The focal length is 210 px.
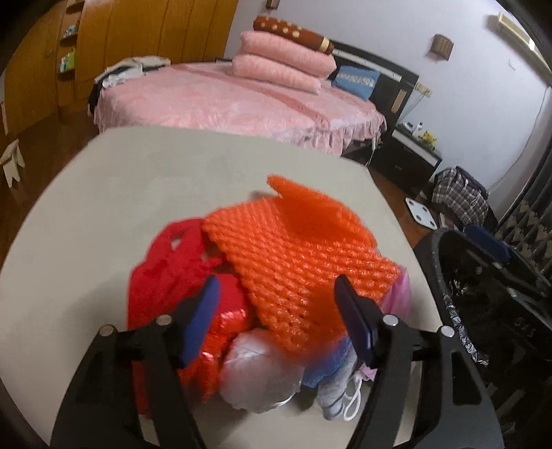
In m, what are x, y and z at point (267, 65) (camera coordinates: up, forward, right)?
(0.985, 1.017, -0.062)

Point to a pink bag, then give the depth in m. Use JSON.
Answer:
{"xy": [402, 293], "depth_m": 0.135}

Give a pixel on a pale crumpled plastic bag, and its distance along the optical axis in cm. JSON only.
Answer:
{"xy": [258, 377], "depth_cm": 9.8}

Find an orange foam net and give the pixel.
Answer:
[296, 255]

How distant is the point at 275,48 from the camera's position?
93.5 centimetres

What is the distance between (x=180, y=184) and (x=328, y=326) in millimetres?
232

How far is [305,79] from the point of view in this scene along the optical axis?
3.624 ft

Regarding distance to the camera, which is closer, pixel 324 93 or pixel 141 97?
pixel 141 97

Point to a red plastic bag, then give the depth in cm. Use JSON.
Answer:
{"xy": [166, 263], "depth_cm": 15.3}

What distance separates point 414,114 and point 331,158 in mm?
1880

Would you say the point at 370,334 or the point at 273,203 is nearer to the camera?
the point at 370,334

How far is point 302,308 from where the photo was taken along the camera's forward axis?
0.119 m

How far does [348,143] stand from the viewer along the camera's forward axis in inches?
45.03

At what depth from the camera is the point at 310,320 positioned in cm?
11.4

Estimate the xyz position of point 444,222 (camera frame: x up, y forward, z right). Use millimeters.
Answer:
(36, 1427, 1445)

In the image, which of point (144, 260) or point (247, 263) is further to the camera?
point (144, 260)

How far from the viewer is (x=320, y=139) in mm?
882

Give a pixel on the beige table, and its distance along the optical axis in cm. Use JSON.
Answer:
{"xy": [103, 193], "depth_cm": 20.0}

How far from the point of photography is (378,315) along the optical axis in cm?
7.7

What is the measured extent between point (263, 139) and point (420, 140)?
1.676 m

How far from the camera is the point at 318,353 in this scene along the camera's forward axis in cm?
10.6

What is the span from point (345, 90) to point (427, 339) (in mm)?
2021
